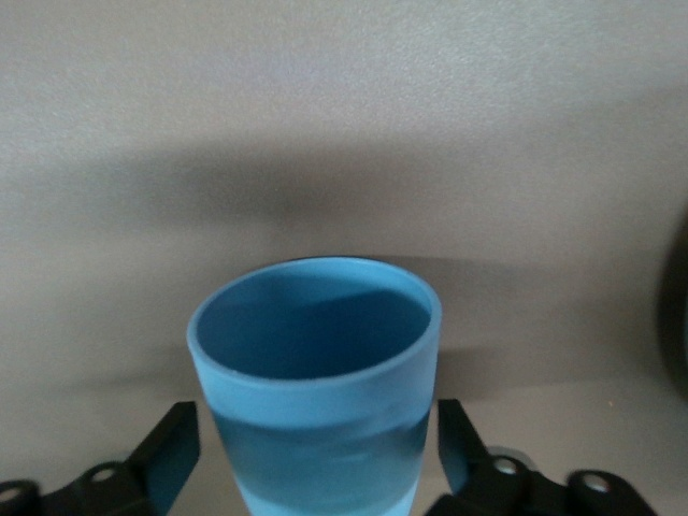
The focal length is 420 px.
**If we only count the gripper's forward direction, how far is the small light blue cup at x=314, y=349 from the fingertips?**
Approximately 1.3 centimetres.

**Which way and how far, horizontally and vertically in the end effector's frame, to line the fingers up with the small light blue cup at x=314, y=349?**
Left by 0.3 centimetres, up by 2.1 centimetres.

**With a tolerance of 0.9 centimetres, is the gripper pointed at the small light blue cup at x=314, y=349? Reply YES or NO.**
NO

